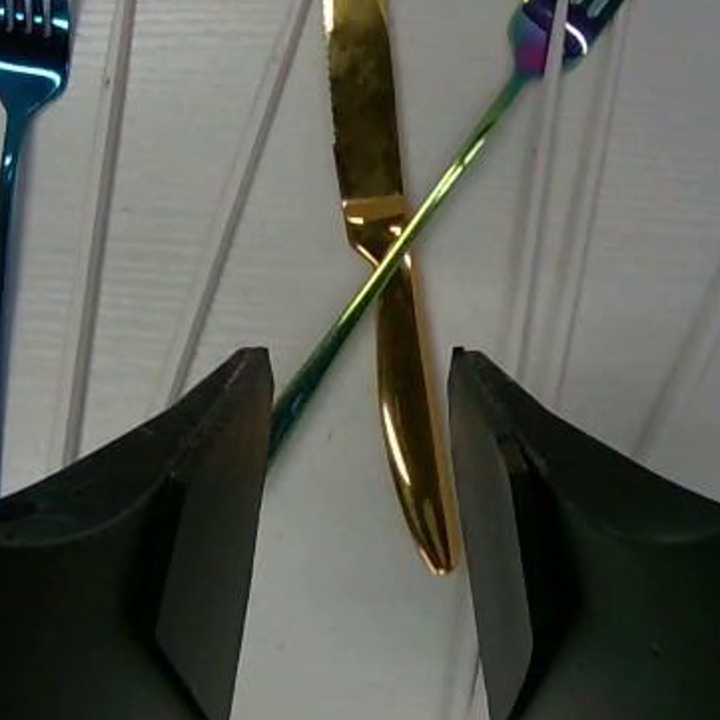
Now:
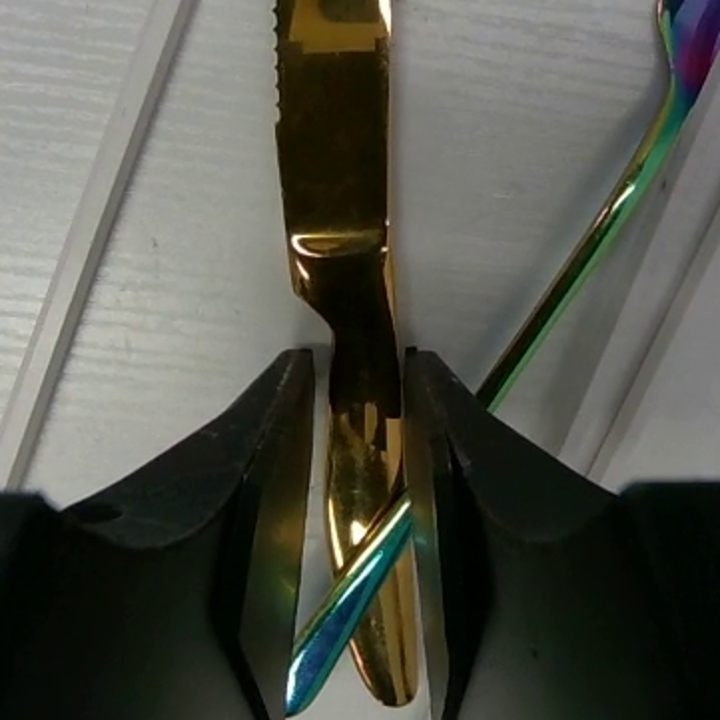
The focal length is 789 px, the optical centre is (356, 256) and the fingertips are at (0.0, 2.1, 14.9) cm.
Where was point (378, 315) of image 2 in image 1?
[401, 258]
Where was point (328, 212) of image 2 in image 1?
[366, 190]
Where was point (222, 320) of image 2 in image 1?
[305, 278]
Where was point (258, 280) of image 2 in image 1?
[326, 248]
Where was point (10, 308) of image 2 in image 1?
[173, 279]
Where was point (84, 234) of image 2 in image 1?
[219, 225]
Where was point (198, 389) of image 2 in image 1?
[291, 329]
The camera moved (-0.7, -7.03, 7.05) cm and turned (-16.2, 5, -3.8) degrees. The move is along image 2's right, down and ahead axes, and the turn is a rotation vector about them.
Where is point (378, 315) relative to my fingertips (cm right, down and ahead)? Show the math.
In image 1: (401, 258)
Lens distortion: small
Corrected for the turn = (401, 258) rotated by (16.2, -5, 3.8) degrees = (339, 30)
Shift in y = 30 - 315 = -285 px
Pixels from centre = 30 - 256 = -226 px
Depth = (focal length * move down - pixels from centre * move ahead) / shift = (789 * (-7.03) - (-226) * 7.05) / (-285) = (-5546.67 - (-1593.3)) / (-285) = -3953.37 / (-285) = 13.9 cm
Right of the camera = (x - centre x) * depth / focal length = (378 - 356) * 13.9 / 789 = 0.4 cm
Down from the camera = (y - centre y) * depth / focal length = (315 - 256) * 13.9 / 789 = 1.0 cm
Offset = (right, down, depth) - fingertips = (0.4, 1.0, 13.9) - (0.0, 2.1, 14.9) = (0.4, -1.1, -1.0) cm
Between the fingers? maybe
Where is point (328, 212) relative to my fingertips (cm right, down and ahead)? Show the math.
In image 1: (366, 190)
Lens distortion: small
Corrected for the turn = (366, 190) rotated by (16.2, -5, 3.8) degrees = (307, -49)
Shift in y = -49 - 212 = -261 px
Pixels from centre = -49 - 256 = -305 px
Depth = (focal length * move down - pixels from centre * move ahead) / shift = (789 * (-7.03) - (-305) * 7.05) / (-261) = (-5546.67 - (-2150.25)) / (-261) = -3396.42 / (-261) = 13.0 cm
Right of the camera = (x - centre x) * depth / focal length = (328 - 356) * 13.0 / 789 = -0.5 cm
Down from the camera = (y - centre y) * depth / focal length = (212 - 256) * 13.0 / 789 = -0.7 cm
Offset = (right, down, depth) - fingertips = (-0.5, -0.7, 13.0) - (0.0, 2.1, 14.9) = (-0.5, -2.8, -1.9) cm
Between the fingers? no
